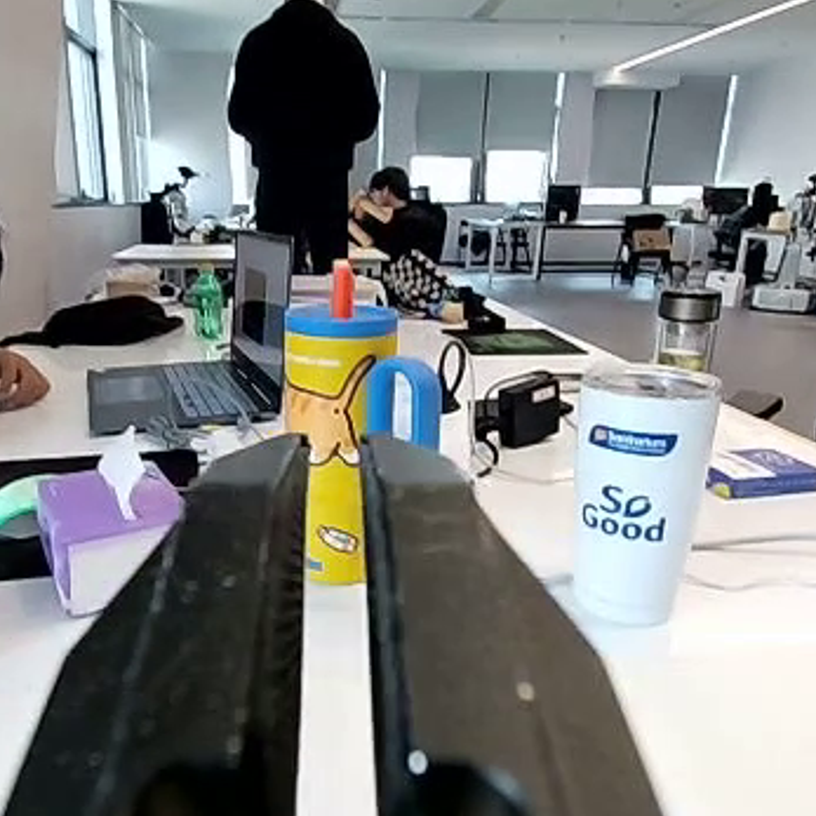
Operator: What distance is the yellow cup at column 332, row 391 from the camera at?
Robot: About 50.2 cm.
Operator: What distance is the white tumbler at column 645, row 497 from the camera at?
Robot: About 46.4 cm.
Operator: What's the physical length of the white tumbler at column 645, row 497?
Robot: About 18.1 cm.
